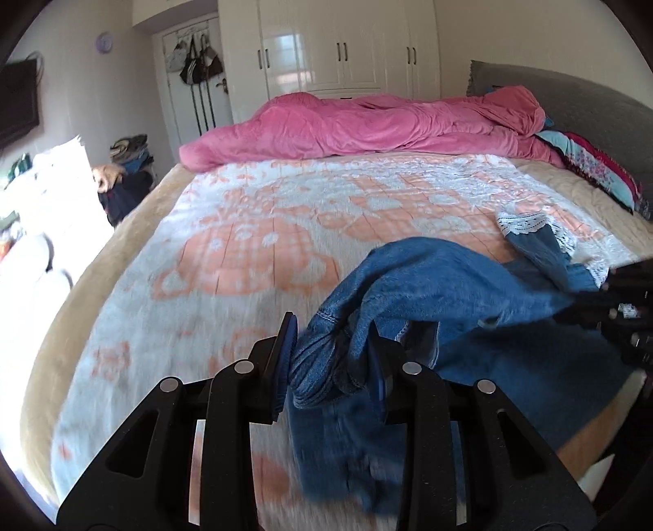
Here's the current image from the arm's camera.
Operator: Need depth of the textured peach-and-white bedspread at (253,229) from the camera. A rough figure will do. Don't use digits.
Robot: Thirty-eight centimetres
